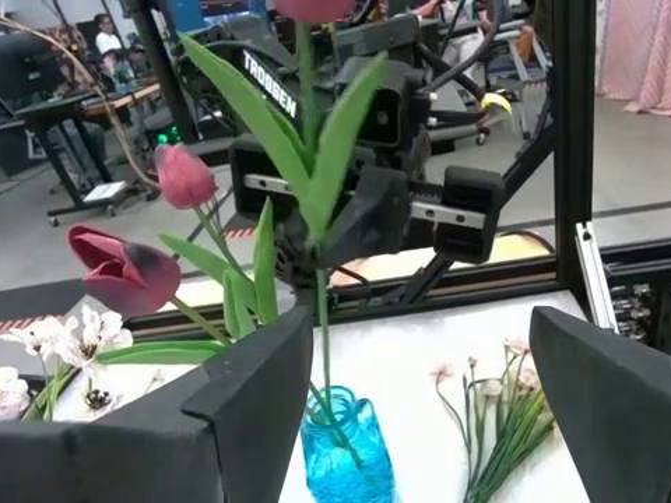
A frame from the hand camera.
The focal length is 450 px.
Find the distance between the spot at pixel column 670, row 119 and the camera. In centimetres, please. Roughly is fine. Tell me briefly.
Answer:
320 cm from the camera.
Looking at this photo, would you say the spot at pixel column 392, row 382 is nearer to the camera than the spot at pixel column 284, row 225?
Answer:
No
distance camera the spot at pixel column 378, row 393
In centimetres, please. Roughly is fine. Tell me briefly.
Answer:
Around 52 cm.
